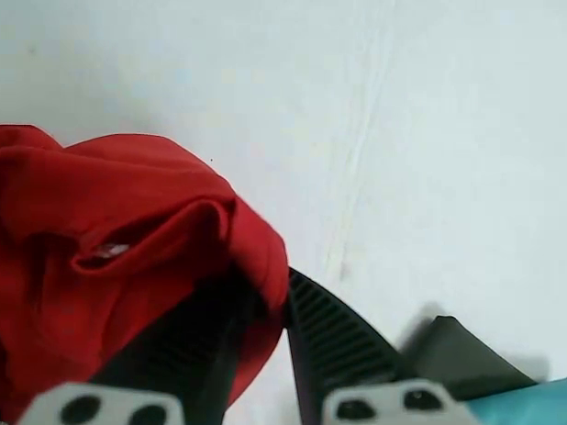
The distance between the lens and the surface at 148,76 is 22.4 centimeters.
From where the picture was taken, the surface at 76,128 is about 22.0 centimeters away.
The range from the camera to the surface at 265,380 is 22.8 centimeters.
Measured point to point, the surface at 268,420 and the surface at 388,168 are 15.6 centimeters apart.
Relative to the camera, the surface at 441,329 sits at a depth of 22.7 centimeters.
The straight-line distance between the surface at 148,76 and the surface at 76,128 is 4.6 centimeters.
